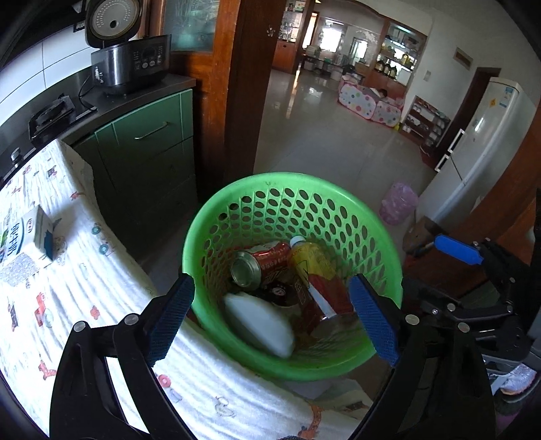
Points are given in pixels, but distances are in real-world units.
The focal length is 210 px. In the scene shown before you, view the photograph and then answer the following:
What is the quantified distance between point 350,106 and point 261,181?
3.432 metres

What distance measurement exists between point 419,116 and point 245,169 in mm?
3438

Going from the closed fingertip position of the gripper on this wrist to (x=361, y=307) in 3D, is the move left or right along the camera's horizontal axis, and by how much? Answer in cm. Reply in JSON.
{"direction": "right", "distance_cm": 4.5}

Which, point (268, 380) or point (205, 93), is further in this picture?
point (205, 93)

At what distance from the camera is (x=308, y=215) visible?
344mm

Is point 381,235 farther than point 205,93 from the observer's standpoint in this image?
No

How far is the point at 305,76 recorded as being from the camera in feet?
13.423

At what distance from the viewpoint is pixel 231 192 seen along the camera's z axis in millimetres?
262

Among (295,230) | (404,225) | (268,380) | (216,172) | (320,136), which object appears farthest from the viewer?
(320,136)

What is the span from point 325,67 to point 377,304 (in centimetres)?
580.5

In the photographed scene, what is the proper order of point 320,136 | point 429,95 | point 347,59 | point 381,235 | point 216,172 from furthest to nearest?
point 347,59 > point 429,95 > point 320,136 > point 216,172 > point 381,235

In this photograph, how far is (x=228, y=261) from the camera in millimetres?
336

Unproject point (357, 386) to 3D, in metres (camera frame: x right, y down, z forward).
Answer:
(0.130, 0.256, 0.222)

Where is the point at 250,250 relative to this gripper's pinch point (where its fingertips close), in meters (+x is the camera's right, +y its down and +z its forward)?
(-0.034, 0.014, 0.185)

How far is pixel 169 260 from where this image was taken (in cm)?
90.3

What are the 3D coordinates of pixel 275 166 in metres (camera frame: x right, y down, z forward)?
(0.024, -0.404, 1.574)

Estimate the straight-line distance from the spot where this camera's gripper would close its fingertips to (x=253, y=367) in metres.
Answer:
0.090

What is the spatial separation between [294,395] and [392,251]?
214mm

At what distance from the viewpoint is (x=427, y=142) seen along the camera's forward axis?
2696 millimetres

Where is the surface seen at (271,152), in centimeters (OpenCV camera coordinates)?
(-0.8, -54.9, 167.8)

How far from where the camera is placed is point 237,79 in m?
0.617

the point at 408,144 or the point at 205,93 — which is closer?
the point at 205,93

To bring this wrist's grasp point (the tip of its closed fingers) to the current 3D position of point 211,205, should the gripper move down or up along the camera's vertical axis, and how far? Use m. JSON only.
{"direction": "up", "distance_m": 0.051}

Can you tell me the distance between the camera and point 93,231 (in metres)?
0.168

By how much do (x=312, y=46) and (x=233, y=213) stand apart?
19.070 feet

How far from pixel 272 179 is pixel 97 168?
554mm

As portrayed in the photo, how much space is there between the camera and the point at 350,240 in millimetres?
318
